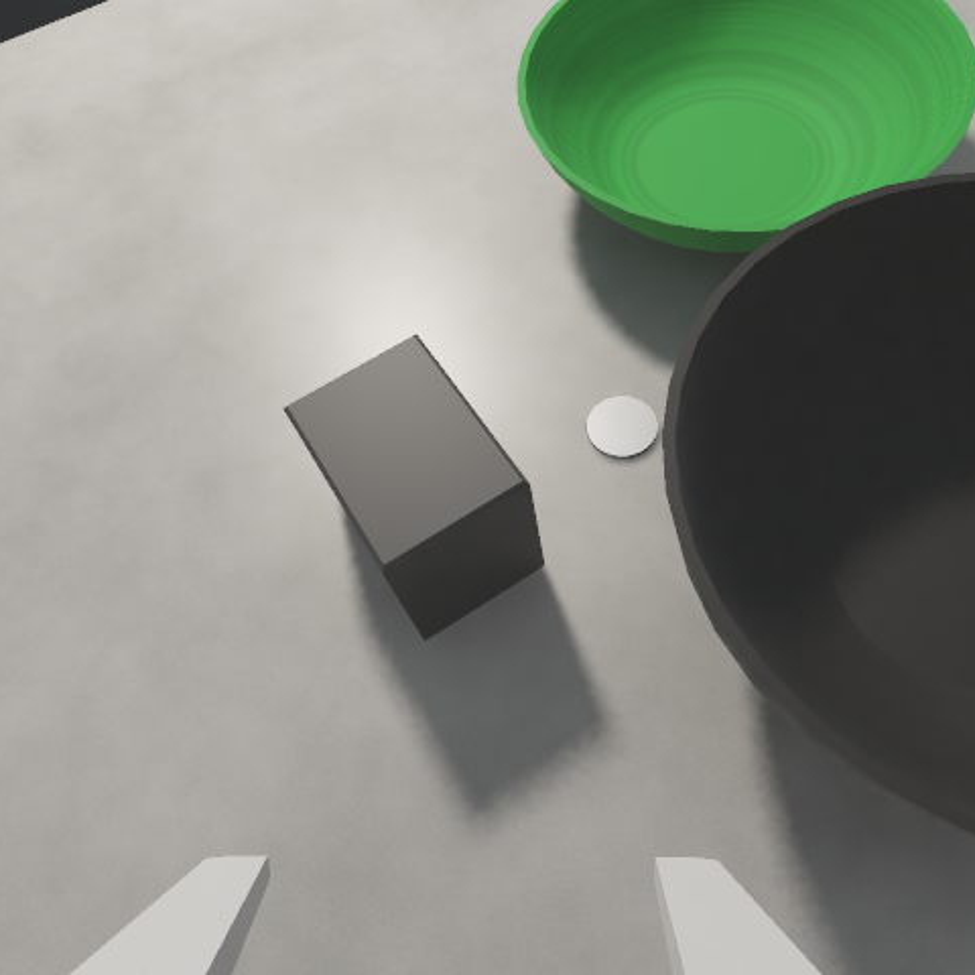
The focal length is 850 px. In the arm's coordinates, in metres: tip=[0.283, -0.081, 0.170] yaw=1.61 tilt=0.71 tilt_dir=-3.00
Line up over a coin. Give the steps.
Coin: pixel (622, 427)
Going straight down, the gripper lands at: (529, 901)
Offset right in the image ≈ 0.031 m
Offset up in the image ≈ 0.139 m
Image right, in the arm's axes = (cos(yaw), sin(yaw)) = (cos(1.61), sin(1.61)) = (-0.039, 0.999)
Image up, in the arm's axes = (-sin(yaw), cos(yaw)) = (-0.999, -0.039)
Move = offset right × image right + offset up × image up = 0.031 × (-0.039, 0.999) + 0.139 × (-0.999, -0.039) = (-0.140, 0.026) m
Target = tip + move = (0.283, -0.081) + (-0.140, 0.026) = (0.143, -0.055) m
Length of the move = √((-0.140)² + 0.026²) = 0.142 m
Lined up before the move (within 0.02 m)? 0.142 ≥ 0.02, so no
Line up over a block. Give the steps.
Block: pixel (423, 484)
Going straight down, the gripper lands at: (529, 901)
Offset right in the image ≈ -0.021 m
Offset up in the image ≈ 0.092 m
Image right, in the arm's axes = (cos(yaw), sin(yaw)) = (cos(1.61), sin(1.61)) = (-0.039, 0.999)
Image up, in the arm's axes = (-sin(yaw), cos(yaw)) = (-0.999, -0.039)
Move = offset right × image right + offset up × image up = -0.021 × (-0.039, 0.999) + 0.092 × (-0.999, -0.039) = (-0.091, -0.025) m
Target = tip + move = (0.283, -0.081) + (-0.091, -0.025) = (0.192, -0.106) m
Length of the move = √((-0.091)² + (-0.025)²) = 0.094 m
Lined up before the move (within 0.02 m)? 0.094 ≥ 0.02, so no
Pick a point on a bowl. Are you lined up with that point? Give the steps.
Bowl: pixel (945, 500)
Going straight down, the gripper lands at: (529, 901)
Offset right in the image ≈ 0.124 m
Offset up in the image ≈ 0.107 m
Image right, in the arm's axes = (cos(yaw), sin(yaw)) = (cos(1.61), sin(1.61)) = (-0.039, 0.999)
Image up, in the arm's axes = (-sin(yaw), cos(yaw)) = (-0.999, -0.039)
Move = offset right × image right + offset up × image up = 0.124 × (-0.039, 0.999) + 0.107 × (-0.999, -0.039) = (-0.112, 0.120) m
Target = tip + move = (0.283, -0.081) + (-0.112, 0.120) = (0.171, 0.039) m
Length of the move = √((-0.112)² + 0.120²) = 0.164 m
Lined up (within 0.02 m)? 0.164 ≥ 0.02, so no
